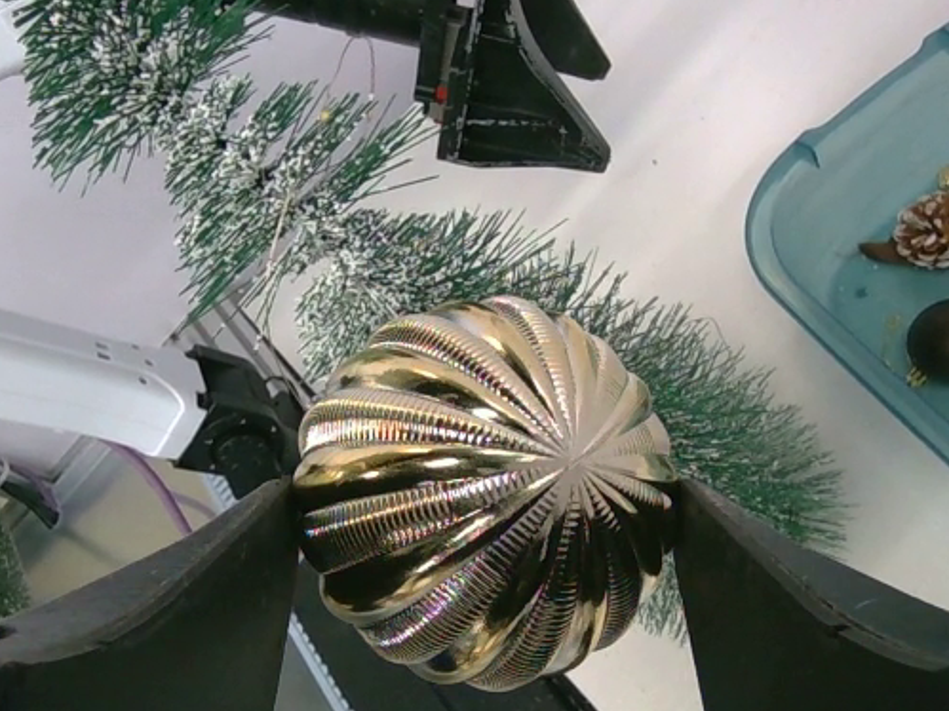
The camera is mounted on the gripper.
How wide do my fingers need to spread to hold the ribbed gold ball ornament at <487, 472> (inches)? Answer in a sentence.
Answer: The width across the ribbed gold ball ornament at <487, 472> works out to 2.8 in.
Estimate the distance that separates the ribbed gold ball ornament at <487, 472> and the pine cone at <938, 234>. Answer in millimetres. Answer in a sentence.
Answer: A string stretched from the ribbed gold ball ornament at <487, 472> to the pine cone at <938, 234> would measure 415 mm.
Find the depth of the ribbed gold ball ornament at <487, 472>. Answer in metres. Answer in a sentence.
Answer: From the viewpoint of this photo, the ribbed gold ball ornament at <487, 472> is 0.125 m away.
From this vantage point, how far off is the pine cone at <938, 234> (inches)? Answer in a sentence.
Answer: Measured from the camera, the pine cone at <938, 234> is 16.8 in away.
